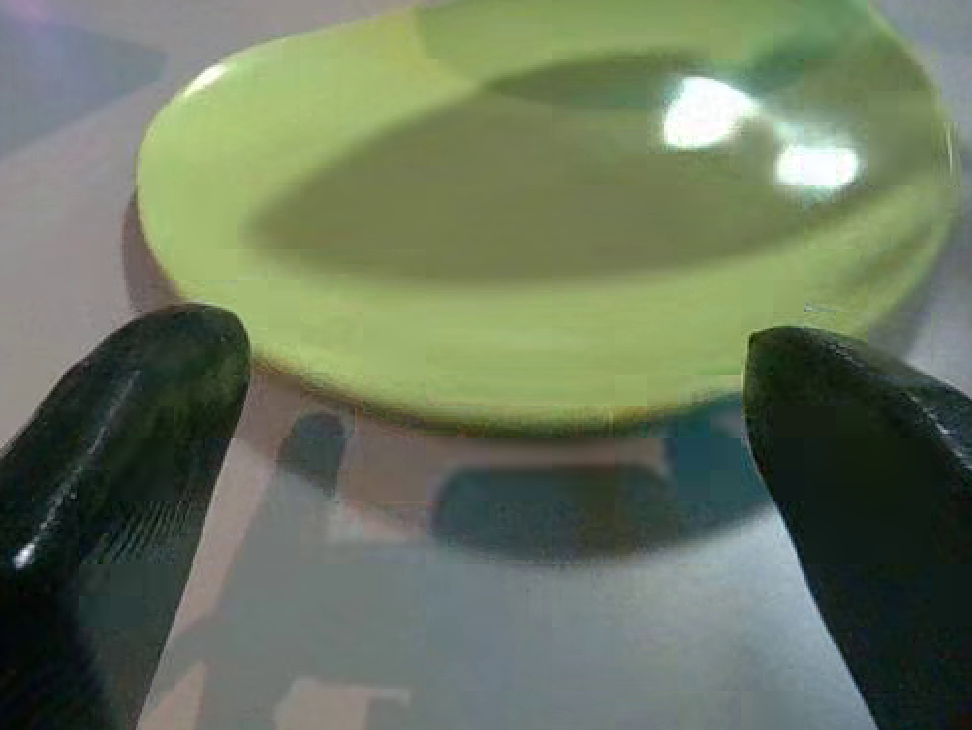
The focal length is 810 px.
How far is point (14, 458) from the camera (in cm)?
6.7
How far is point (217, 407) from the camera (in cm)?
9.4
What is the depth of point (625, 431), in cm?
14.5
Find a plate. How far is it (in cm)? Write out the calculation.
Pixel: (744, 143)
Endpoints: (168, 274), (951, 143)
Size in pixels = √((951 - 168)² + (274 - 143)²) = 794 px
Physical size ≈ 18.8 cm
Distance = focal length × physical size / size in pixels = 810 × 18.8 / 794 = 19.2 cm
